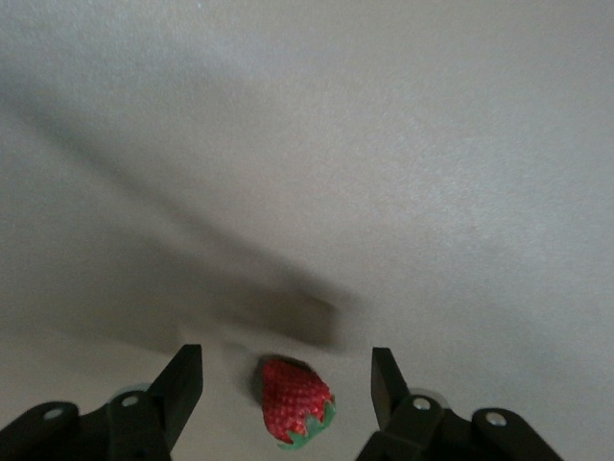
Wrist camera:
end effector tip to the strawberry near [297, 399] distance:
0.5 inches
